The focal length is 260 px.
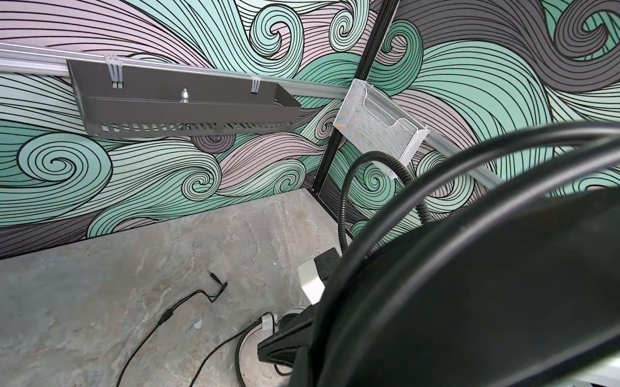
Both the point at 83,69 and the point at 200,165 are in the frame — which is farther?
the point at 200,165

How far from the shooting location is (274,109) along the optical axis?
58.8cm

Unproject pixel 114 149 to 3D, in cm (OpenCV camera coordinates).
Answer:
(-43.1, -9.0, 59.7)

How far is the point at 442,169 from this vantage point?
72 millimetres

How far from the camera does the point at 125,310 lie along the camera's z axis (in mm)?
549

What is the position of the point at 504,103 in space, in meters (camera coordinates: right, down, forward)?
(0.463, -0.198, 0.625)

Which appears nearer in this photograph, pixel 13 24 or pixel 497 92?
pixel 13 24

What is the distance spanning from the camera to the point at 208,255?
2.331 feet

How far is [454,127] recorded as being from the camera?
2.347ft

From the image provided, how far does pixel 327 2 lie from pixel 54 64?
0.575 m

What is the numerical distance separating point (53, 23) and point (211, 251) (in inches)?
20.00

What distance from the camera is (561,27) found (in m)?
0.540

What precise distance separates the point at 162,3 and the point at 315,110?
1.602 ft

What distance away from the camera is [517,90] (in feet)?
1.980

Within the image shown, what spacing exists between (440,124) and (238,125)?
550 mm

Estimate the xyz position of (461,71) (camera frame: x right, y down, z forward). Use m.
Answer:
(0.390, -0.290, 0.685)

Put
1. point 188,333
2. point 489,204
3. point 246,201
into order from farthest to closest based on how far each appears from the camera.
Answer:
1. point 246,201
2. point 188,333
3. point 489,204

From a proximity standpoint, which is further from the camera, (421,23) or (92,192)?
(421,23)

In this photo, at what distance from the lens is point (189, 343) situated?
0.540 meters

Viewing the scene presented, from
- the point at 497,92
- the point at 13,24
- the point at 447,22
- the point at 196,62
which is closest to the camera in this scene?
the point at 13,24

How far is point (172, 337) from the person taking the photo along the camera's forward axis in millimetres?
538

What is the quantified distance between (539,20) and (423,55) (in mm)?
249

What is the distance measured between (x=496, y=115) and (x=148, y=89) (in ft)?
2.540
